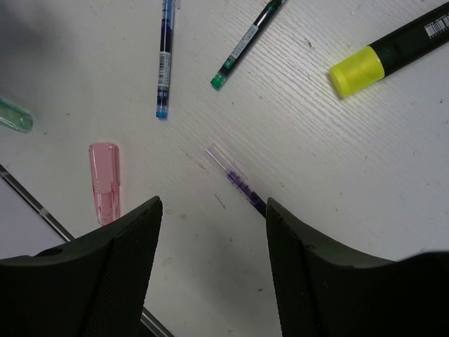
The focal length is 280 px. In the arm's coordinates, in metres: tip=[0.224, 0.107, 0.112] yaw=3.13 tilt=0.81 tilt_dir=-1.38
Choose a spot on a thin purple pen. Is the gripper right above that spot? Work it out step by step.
Thin purple pen: pixel (242, 184)
Going straight down, the gripper lands at: (240, 180)
Offset right in the image ≈ 0.001 m
Offset up in the image ≈ -0.003 m
Image right, in the arm's axes = (cos(yaw), sin(yaw)) = (cos(3.13), sin(3.13)) = (-1.000, 0.012)
Image up, in the arm's axes = (-sin(yaw), cos(yaw)) = (-0.012, -1.000)
Move = offset right × image right + offset up × image up = 0.001 × (-1.000, 0.012) + (-0.003) × (-0.012, -1.000) = (-0.001, 0.003) m
Goal = tip + move = (0.224, 0.107) + (-0.001, 0.003) = (0.223, 0.110) m
Distance to move = √((-0.001)² + 0.003²) = 0.003 m
Lined up (within 0.02 m)? 0.003 < 0.02, so yes
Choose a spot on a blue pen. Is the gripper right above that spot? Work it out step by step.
Blue pen: pixel (165, 60)
Going straight down, the gripper lands at: (240, 180)
Offset right in the image ≈ -0.067 m
Offset up in the image ≈ 0.106 m
Image right, in the arm's axes = (cos(yaw), sin(yaw)) = (cos(3.13), sin(3.13)) = (-1.000, 0.012)
Image up, in the arm's axes = (-sin(yaw), cos(yaw)) = (-0.012, -1.000)
Move = offset right × image right + offset up × image up = -0.067 × (-1.000, 0.012) + 0.106 × (-0.012, -1.000) = (0.066, -0.107) m
Goal = tip + move = (0.224, 0.107) + (0.066, -0.107) = (0.290, 0.000) m
Distance to move = √(0.066² + (-0.107)²) = 0.126 m
Lined up (within 0.02 m)? 0.126 ≥ 0.02, so no
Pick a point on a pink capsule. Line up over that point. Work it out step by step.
Pink capsule: pixel (104, 182)
Going straight down, the gripper lands at: (240, 180)
Offset right in the image ≈ -0.134 m
Offset up in the image ≈ -0.006 m
Image right, in the arm's axes = (cos(yaw), sin(yaw)) = (cos(3.13), sin(3.13)) = (-1.000, 0.012)
Image up, in the arm's axes = (-sin(yaw), cos(yaw)) = (-0.012, -1.000)
Move = offset right × image right + offset up × image up = -0.134 × (-1.000, 0.012) + (-0.006) × (-0.012, -1.000) = (0.134, 0.004) m
Goal = tip + move = (0.224, 0.107) + (0.134, 0.004) = (0.358, 0.111) m
Distance to move = √(0.134² + 0.004²) = 0.134 m
Lined up to begin with (within 0.02 m)? 0.134 ≥ 0.02, so no
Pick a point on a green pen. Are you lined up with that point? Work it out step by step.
Green pen: pixel (242, 45)
Going straight down, the gripper lands at: (240, 180)
Offset right in the image ≈ 0.002 m
Offset up in the image ≈ 0.114 m
Image right, in the arm's axes = (cos(yaw), sin(yaw)) = (cos(3.13), sin(3.13)) = (-1.000, 0.012)
Image up, in the arm's axes = (-sin(yaw), cos(yaw)) = (-0.012, -1.000)
Move = offset right × image right + offset up × image up = 0.002 × (-1.000, 0.012) + 0.114 × (-0.012, -1.000) = (-0.003, -0.114) m
Goal = tip + move = (0.224, 0.107) + (-0.003, -0.114) = (0.221, -0.007) m
Distance to move = √((-0.003)² + (-0.114)²) = 0.114 m
Lined up (within 0.02 m)? 0.114 ≥ 0.02, so no
